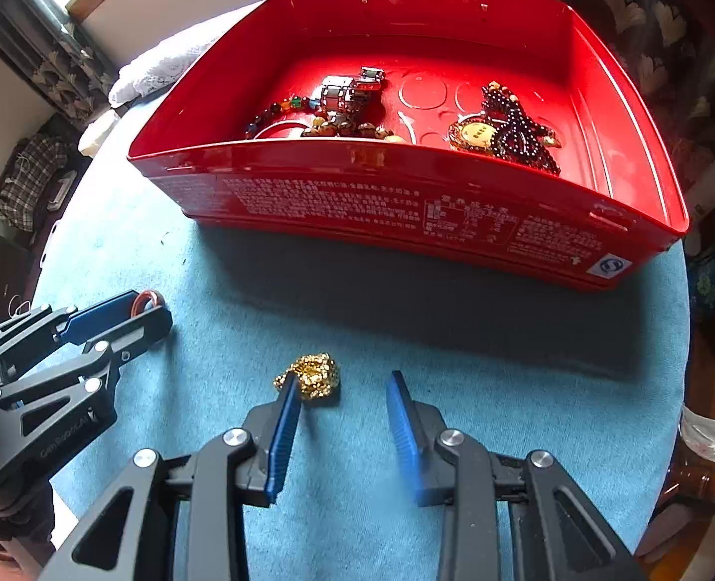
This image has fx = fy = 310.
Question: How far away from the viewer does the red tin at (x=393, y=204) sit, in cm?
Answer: ~10.7 centimetres

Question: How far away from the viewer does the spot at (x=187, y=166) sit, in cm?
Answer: ~10.5 centimetres

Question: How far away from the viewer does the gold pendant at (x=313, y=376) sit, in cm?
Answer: ~12.3 centimetres

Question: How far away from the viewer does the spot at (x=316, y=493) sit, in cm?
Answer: ~11.3 centimetres

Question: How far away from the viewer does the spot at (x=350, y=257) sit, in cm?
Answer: ~14.6 centimetres

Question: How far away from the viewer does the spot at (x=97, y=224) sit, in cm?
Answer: ~19.7 centimetres

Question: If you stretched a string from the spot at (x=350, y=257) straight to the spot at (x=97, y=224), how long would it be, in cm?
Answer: ~24.1 centimetres

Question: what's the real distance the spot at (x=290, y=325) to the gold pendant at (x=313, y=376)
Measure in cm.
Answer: ~2.9 centimetres

